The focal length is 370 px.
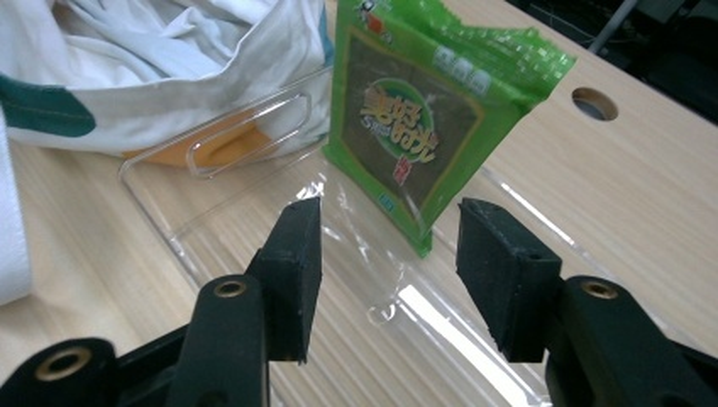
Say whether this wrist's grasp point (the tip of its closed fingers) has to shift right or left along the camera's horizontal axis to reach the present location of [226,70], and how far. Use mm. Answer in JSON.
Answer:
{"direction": "left", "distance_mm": 76}

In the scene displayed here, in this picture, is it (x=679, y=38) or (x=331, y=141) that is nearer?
(x=331, y=141)

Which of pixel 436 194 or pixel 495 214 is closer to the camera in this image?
pixel 495 214

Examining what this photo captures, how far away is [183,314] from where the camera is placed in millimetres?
218

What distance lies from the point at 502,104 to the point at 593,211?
207mm

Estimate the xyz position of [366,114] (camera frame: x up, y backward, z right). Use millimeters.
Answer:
(54, -225, 5)

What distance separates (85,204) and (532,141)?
0.358 m

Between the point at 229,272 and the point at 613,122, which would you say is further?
the point at 613,122

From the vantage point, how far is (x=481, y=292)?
90 mm

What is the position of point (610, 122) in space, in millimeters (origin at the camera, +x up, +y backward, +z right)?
(80, -363, 250)

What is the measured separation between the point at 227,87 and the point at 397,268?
0.153 meters

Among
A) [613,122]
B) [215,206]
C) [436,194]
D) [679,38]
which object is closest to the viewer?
[436,194]

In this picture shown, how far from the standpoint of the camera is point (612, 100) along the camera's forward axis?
383 millimetres

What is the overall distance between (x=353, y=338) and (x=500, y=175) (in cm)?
18.2

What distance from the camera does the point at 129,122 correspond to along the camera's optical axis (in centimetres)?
20.2

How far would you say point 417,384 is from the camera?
21.5 cm

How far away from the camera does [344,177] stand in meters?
0.285

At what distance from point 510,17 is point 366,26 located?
0.346 m

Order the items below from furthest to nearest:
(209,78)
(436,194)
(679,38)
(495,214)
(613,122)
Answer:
1. (679,38)
2. (613,122)
3. (436,194)
4. (209,78)
5. (495,214)

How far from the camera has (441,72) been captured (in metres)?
0.164

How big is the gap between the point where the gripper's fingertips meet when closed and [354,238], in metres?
0.148

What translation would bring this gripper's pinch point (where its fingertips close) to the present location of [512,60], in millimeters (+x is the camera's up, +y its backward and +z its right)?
(63, -32, 52)

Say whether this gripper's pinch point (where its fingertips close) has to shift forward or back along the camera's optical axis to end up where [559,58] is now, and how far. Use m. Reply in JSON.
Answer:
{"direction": "forward", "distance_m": 0.025}

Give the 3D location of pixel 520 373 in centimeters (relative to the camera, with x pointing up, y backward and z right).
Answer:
(-10.5, -22.5, 10.0)

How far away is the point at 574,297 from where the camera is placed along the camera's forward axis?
66 mm

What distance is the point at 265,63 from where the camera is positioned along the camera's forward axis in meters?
0.213

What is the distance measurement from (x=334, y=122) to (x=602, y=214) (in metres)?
0.231
